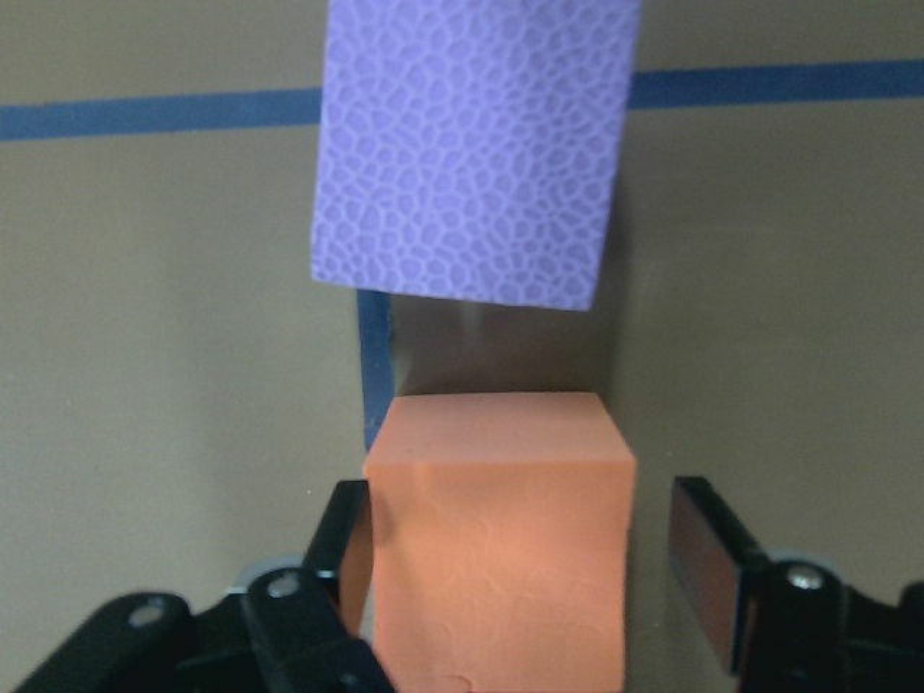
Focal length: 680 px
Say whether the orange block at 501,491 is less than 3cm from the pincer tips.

yes

